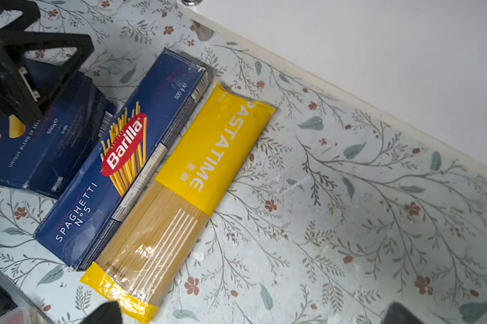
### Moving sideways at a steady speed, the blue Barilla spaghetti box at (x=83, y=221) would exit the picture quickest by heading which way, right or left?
Left.

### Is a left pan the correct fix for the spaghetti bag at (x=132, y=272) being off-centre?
Yes.

